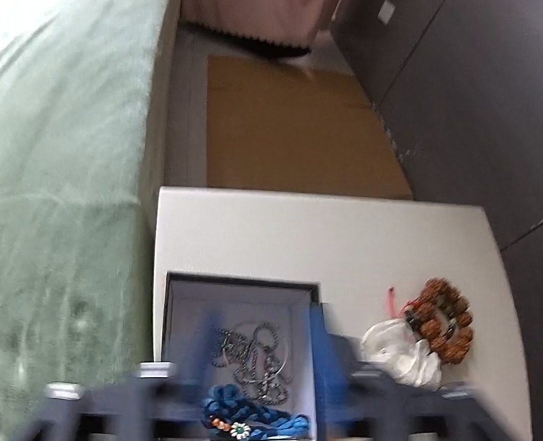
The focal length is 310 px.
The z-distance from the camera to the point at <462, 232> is 35.2 cm.
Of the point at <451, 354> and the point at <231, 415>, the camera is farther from the point at <451, 354>.
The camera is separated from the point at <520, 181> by 57.6 cm.
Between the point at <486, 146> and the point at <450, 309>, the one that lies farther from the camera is the point at <486, 146>.
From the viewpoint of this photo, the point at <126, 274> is 23.3 cm away.
